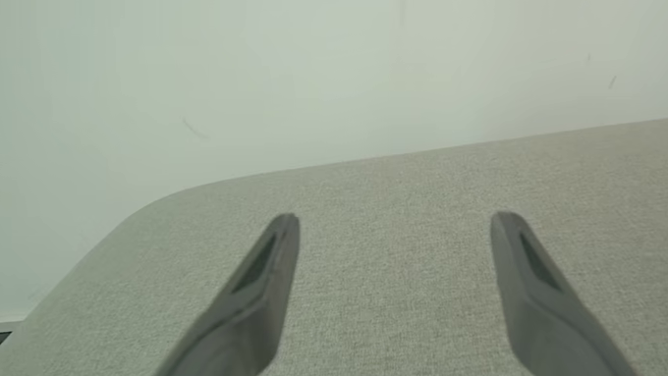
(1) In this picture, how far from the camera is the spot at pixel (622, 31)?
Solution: ~593 mm
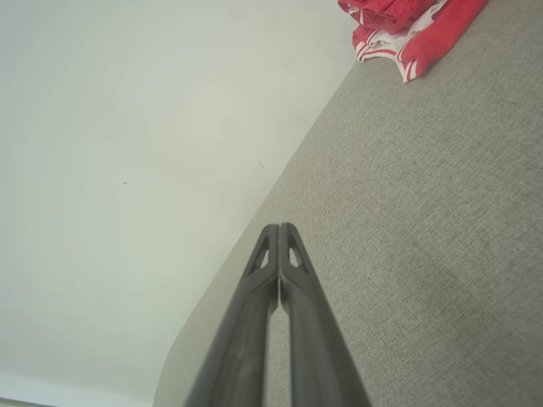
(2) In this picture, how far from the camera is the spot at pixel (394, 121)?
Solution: ~266 mm
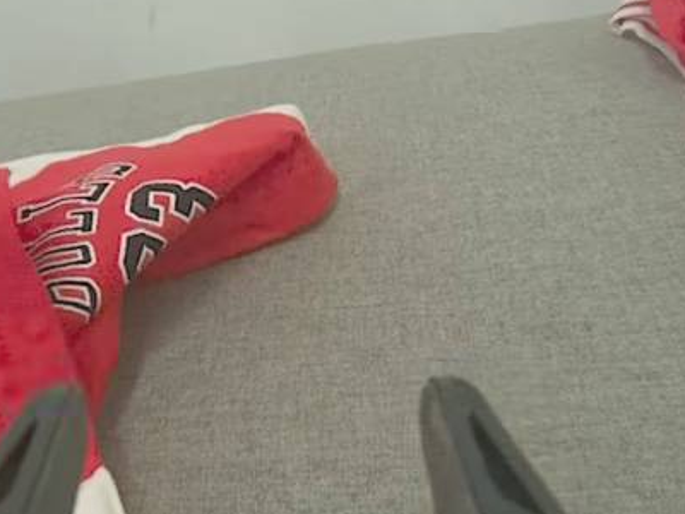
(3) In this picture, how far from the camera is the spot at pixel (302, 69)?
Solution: ~419 mm
